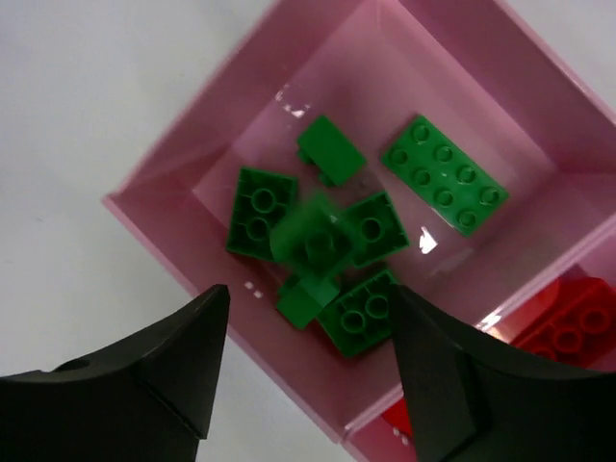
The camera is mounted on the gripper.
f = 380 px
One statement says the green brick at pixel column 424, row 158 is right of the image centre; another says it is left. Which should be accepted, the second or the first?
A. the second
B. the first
B
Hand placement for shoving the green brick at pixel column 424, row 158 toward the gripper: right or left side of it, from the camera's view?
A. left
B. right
B
